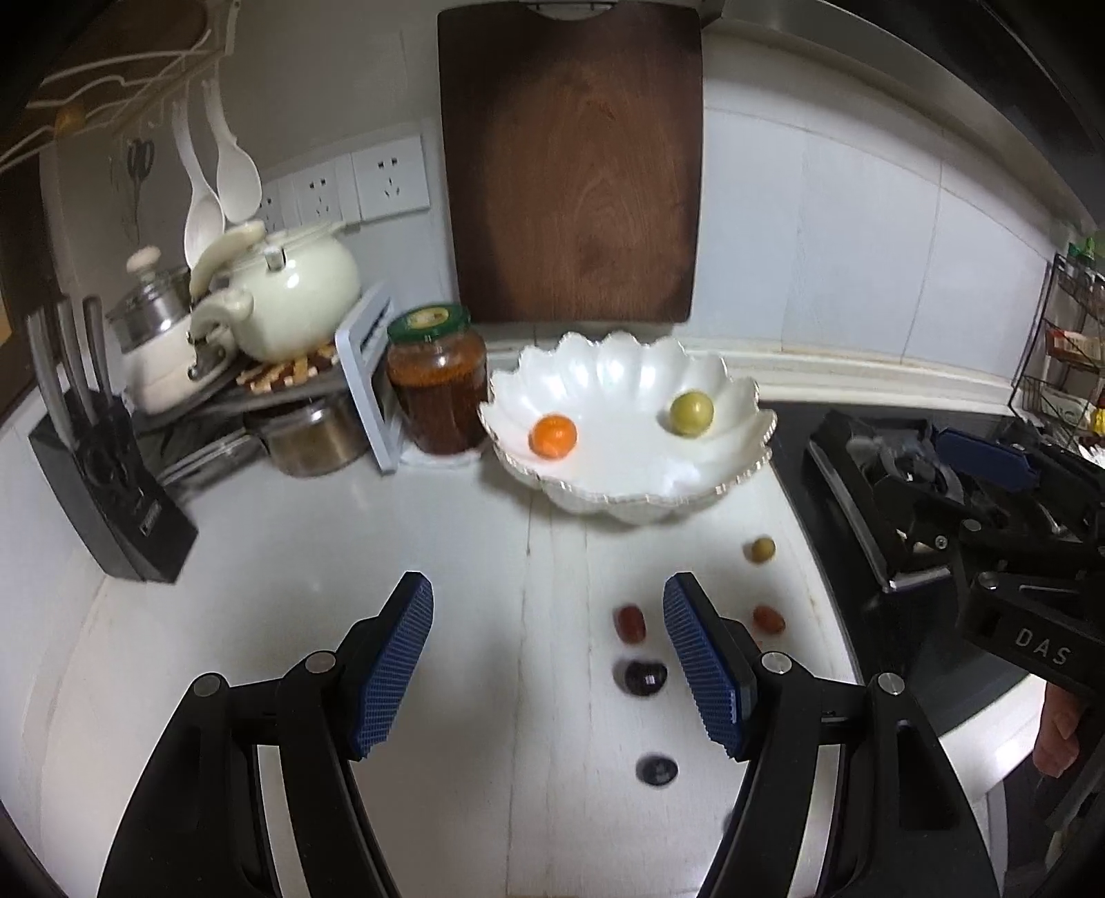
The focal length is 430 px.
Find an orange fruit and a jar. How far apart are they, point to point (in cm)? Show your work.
Orange fruit: at (552, 436), depth ≈ 40.6 cm
Jar: at (437, 378), depth ≈ 37.7 cm
Difference in the image plane ≈ 11.9 cm
Depth difference = 40.6 − 37.7 = 2.9 cm
Total distance = √(difference in the image plane² + depth difference²) = √(11.9² + 2.9²) = 12.2 cm
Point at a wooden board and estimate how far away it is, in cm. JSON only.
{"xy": [571, 166], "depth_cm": 35.1}
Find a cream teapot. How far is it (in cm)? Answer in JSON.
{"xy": [289, 298], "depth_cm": 32.4}
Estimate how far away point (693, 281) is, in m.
0.426
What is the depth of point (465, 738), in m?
0.237
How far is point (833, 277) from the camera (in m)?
0.428
